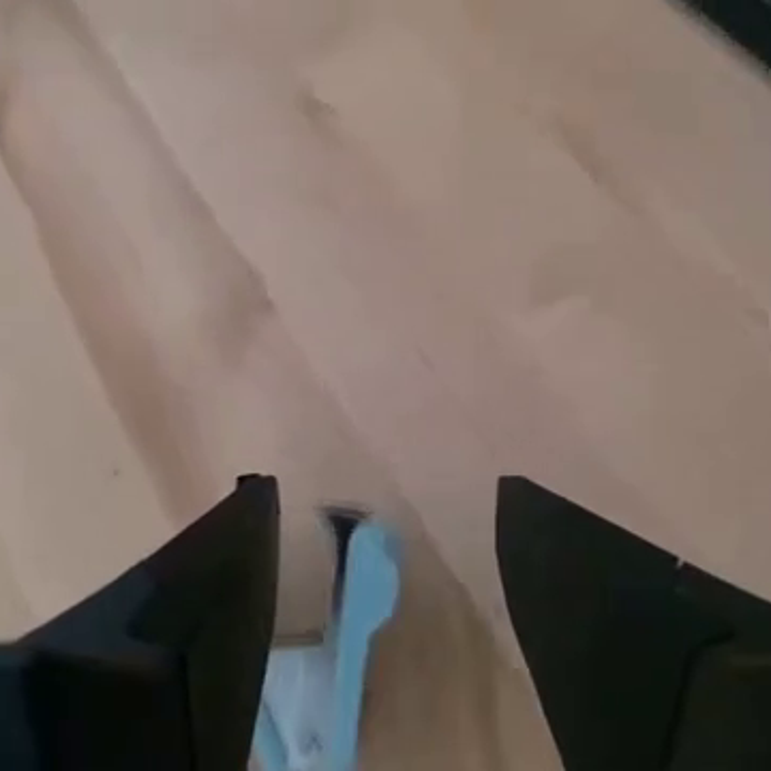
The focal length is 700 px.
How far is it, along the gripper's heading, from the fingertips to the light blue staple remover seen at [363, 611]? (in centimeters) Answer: 3.0
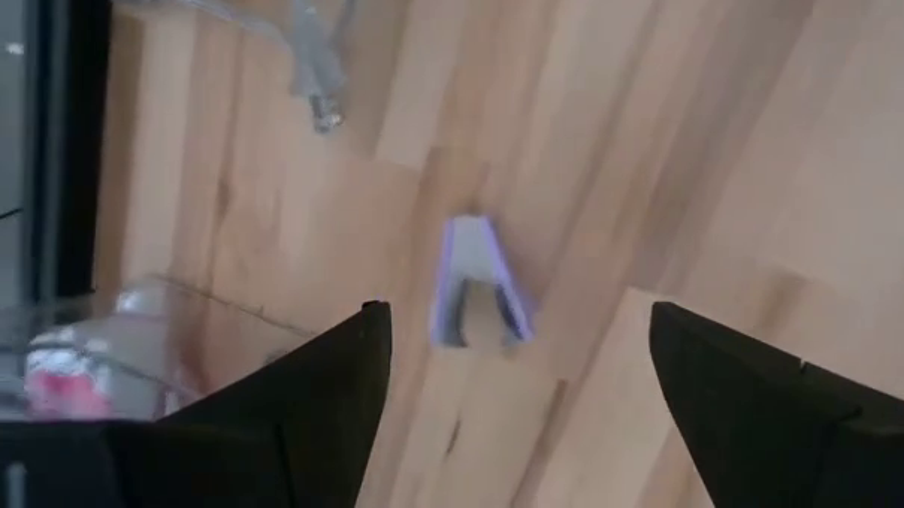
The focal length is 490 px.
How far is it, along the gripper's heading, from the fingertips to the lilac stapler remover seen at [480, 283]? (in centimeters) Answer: 8.5
